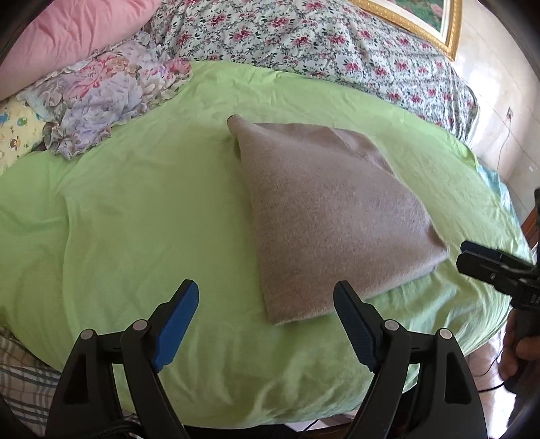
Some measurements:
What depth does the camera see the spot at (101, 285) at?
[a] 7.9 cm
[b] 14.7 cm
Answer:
b
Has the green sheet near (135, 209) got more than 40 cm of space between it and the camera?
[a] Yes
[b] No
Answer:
b
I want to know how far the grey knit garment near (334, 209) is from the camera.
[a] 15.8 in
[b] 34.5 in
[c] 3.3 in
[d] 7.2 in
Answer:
d
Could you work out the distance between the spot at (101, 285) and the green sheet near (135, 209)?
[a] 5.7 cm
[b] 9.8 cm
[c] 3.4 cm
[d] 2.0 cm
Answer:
b
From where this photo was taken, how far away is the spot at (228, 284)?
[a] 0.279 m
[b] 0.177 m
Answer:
b
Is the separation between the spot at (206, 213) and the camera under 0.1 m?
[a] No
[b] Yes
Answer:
a
